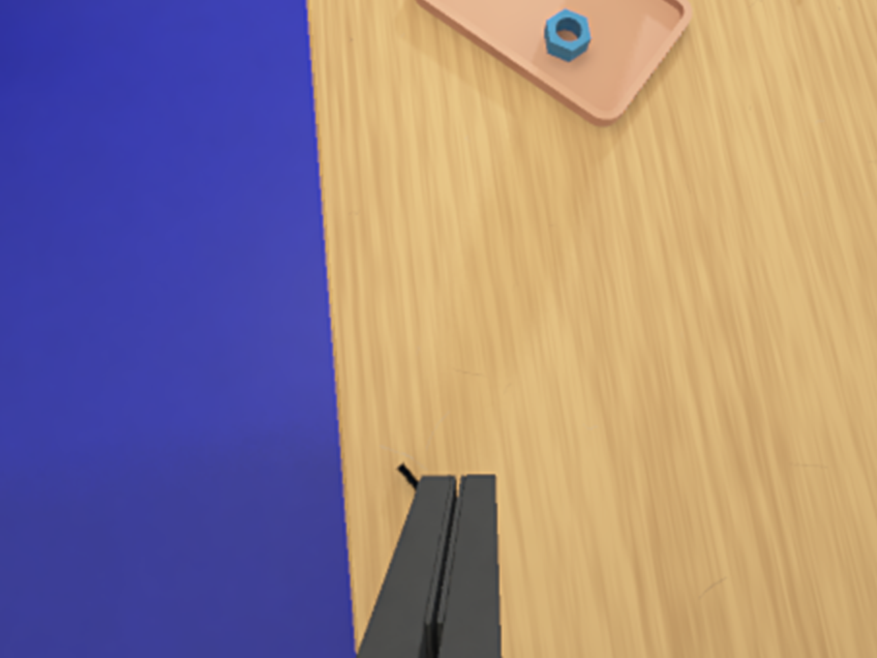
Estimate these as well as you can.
<question>Please say if the nut is on the left or right of the tool.</question>
<answer>right</answer>
<question>Lateral offset, tool tip to the point at [372, 128]? Answer in millimeters. A rough figure will do.</question>
<answer>left 77 mm</answer>
<question>What's the approach distance from the fingertips to the nut? Answer in millimeters. A rough figure will do.</question>
<answer>342 mm</answer>
<question>If I'm the end effector, what's the offset to the point at [661, 219] from my fingertips? Answer in millimeters. A rough figure will do.</question>
<answer>right 95 mm, up 3 mm, forward 300 mm</answer>
<question>Advance the TCP 100 mm along its approach direction: would it remain short of the point at [372, 128]?</question>
<answer>yes</answer>
